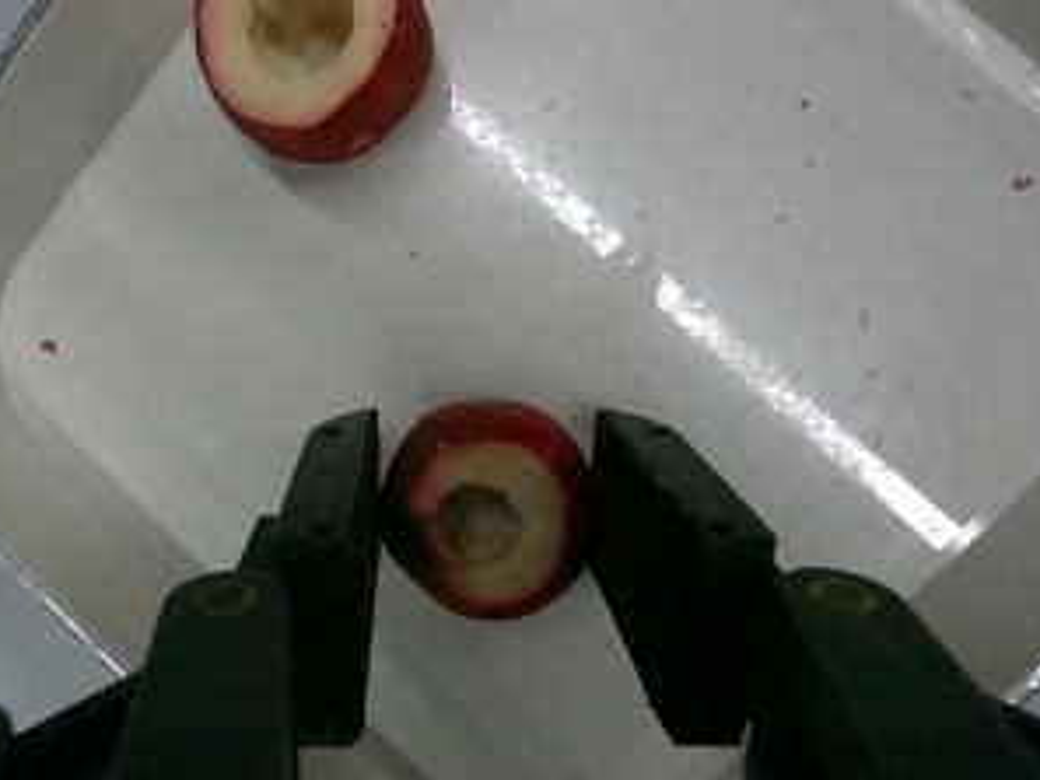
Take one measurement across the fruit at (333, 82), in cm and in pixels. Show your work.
Real size ≈ 2.8 cm
Edges: (208, 82), (425, 82)
Size in pixels = 425 - 208 = 217 px
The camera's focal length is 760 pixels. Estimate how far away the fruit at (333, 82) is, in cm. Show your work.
Distance from the camera = focal length · real size / size in pixels = 760 · 2.8 / 217 = 9.8 cm
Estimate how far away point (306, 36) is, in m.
0.10
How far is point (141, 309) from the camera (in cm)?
12.0
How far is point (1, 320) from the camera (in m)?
0.12
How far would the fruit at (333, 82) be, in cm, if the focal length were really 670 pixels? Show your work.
Distance from the camera = focal length · real size / size in pixels = 670 · 2.8 / 217 = 8.6 cm
